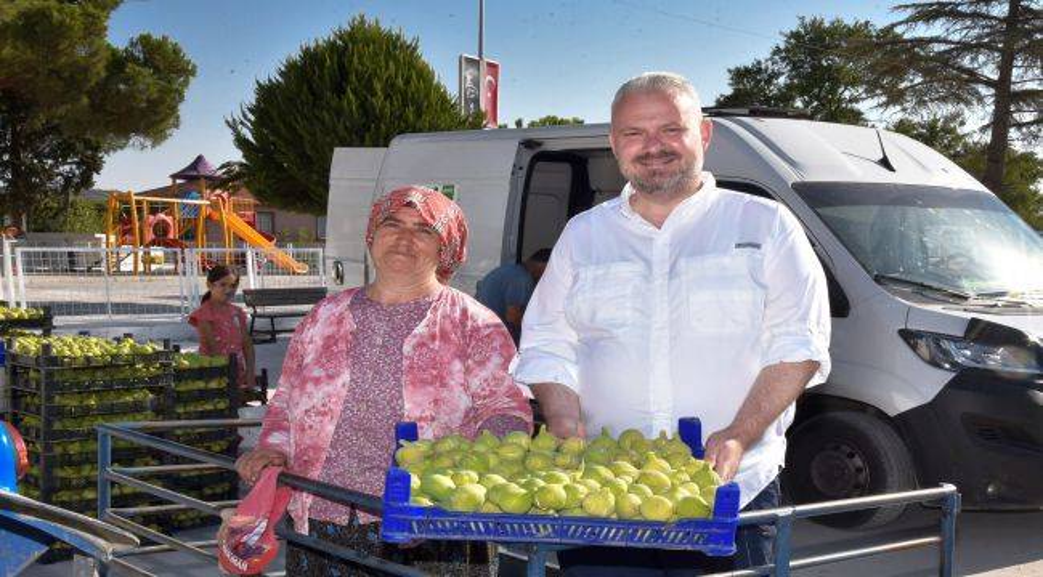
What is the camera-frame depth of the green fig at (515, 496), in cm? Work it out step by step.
Opposite edges: (492, 498), (532, 498)
Actual size across the view ≈ 7.5 cm
Apparent size = 532 - 492 = 40 px
Focal length ≈ 1140 px
Distance = focal length * actual size / apparent size = 1140 * 7.5 / 40 = 213.8 cm
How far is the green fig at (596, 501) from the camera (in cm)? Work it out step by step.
Opposite edges: (581, 503), (615, 502)
Actual size across the view ≈ 6.2 cm
Apparent size = sqrt((615 - 581)^2 + (503 - 502)^2) = 34 px
Distance = focal length * actual size / apparent size = 1140 * 6.2 / 34 = 207.9 cm
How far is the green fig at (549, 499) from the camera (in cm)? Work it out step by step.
Opposite edges: (535, 497), (567, 497)
Actual size across the view ≈ 6.1 cm
Apparent size = 567 - 535 = 32 px
Distance = focal length * actual size / apparent size = 1140 * 6.1 / 32 = 217.3 cm
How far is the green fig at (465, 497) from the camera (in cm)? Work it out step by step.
Opposite edges: (448, 498), (486, 498)
Actual size across the view ≈ 6.9 cm
Apparent size = 486 - 448 = 38 px
Distance = focal length * actual size / apparent size = 1140 * 6.9 / 38 = 207.0 cm
